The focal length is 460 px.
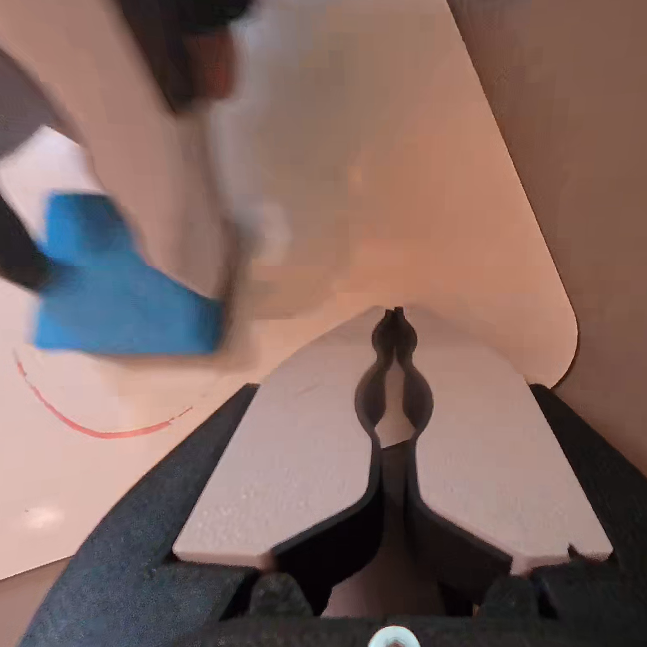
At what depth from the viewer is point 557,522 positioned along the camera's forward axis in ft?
0.203

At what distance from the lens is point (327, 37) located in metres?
0.171

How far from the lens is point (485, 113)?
0.500 feet

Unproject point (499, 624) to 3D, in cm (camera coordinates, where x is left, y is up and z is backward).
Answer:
(-2.1, -3.5, -4.8)

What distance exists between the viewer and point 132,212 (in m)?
0.117

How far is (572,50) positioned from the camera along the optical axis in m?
0.149

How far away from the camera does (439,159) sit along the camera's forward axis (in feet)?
0.503

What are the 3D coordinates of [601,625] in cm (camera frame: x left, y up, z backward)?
(-3.5, -3.7, -4.9)

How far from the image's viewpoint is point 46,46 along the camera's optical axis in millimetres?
97

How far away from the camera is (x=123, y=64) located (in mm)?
96

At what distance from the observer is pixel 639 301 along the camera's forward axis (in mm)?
130
